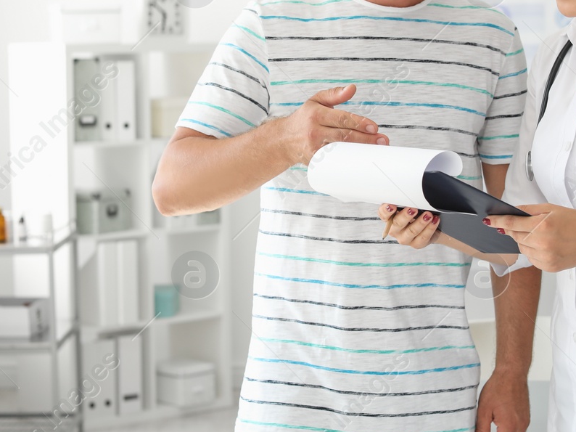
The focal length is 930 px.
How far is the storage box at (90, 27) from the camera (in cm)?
413.3
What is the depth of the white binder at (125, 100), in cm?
416.0
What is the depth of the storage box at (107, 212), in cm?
414.5
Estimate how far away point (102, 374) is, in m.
4.180
